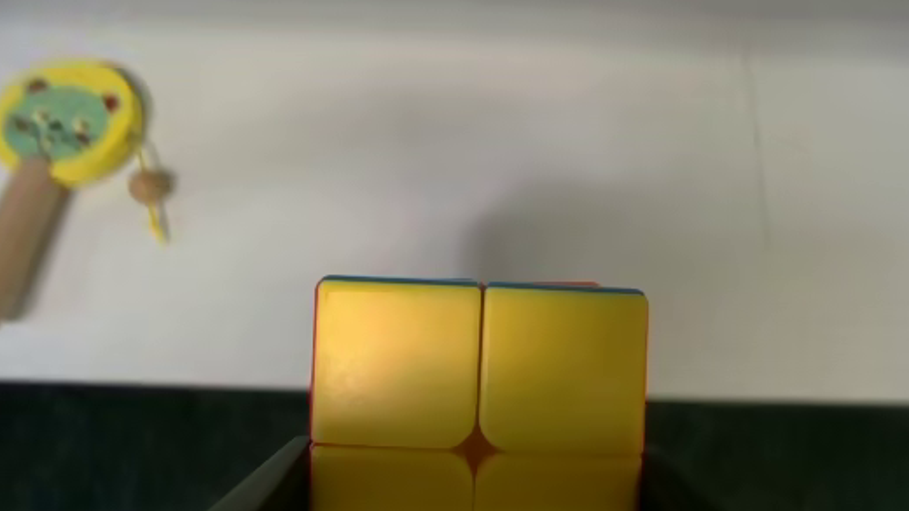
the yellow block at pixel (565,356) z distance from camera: 8.5 centimetres
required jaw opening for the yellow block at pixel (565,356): 2.4 centimetres
